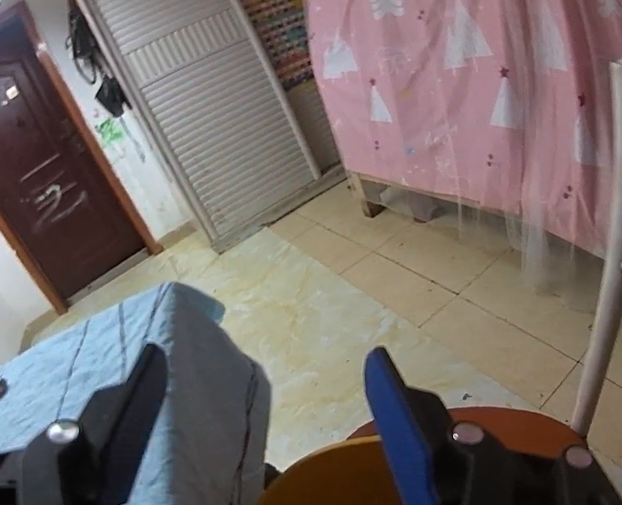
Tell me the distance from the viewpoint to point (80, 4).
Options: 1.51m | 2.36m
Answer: 1.51m
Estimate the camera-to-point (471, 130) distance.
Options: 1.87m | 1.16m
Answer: 1.16m
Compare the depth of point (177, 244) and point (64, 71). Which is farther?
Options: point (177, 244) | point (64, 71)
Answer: point (177, 244)
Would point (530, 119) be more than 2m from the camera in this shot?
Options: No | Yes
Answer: No
